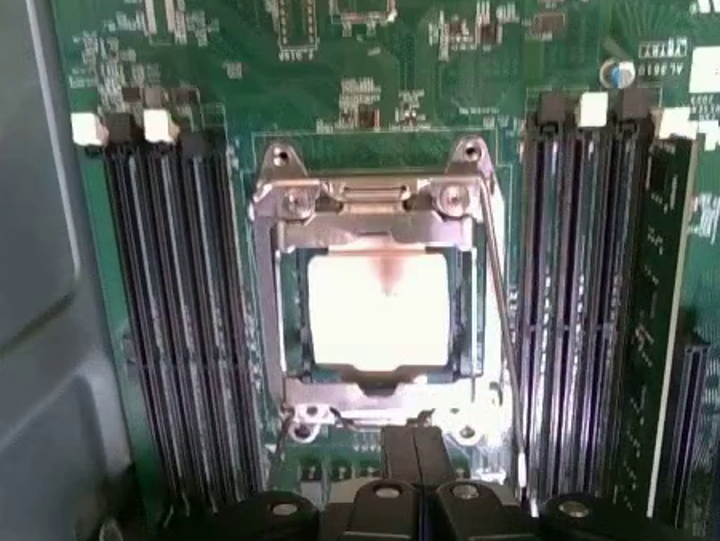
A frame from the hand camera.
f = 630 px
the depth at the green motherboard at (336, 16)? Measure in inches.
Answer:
approximately 6.8 in
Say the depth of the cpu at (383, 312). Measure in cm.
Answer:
approximately 19.3 cm
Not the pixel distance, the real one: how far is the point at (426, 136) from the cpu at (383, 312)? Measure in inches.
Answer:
approximately 2.1 in
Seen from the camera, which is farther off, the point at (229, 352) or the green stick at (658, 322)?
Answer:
the point at (229, 352)
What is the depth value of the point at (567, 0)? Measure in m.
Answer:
approximately 0.166 m
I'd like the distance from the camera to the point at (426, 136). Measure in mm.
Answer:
approximately 181 mm
